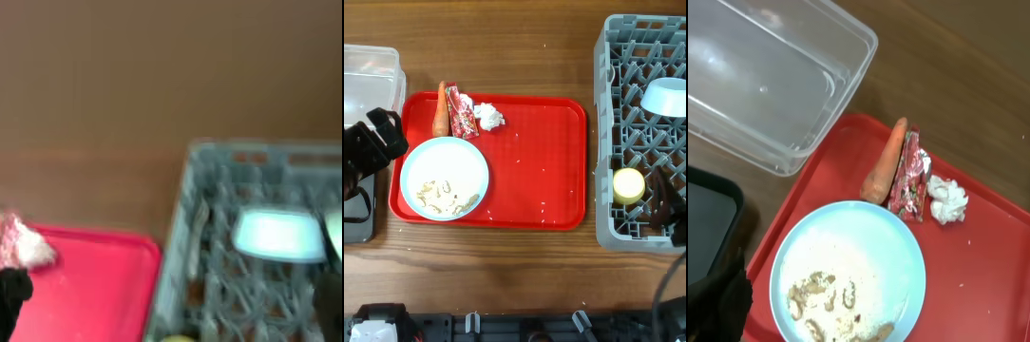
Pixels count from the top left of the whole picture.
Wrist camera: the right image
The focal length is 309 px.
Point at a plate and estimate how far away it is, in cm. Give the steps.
Pixel: (848, 276)
Edge pixels: (772, 271), (924, 271)
Size in the image = 924 - 772 = 152 px
Physical size ≈ 18.3 cm
Depth = focal length · physical size / size in the image = 309 · 18.3 / 152 = 37.2 cm
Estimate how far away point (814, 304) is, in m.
0.343
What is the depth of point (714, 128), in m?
0.337
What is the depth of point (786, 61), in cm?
42.0
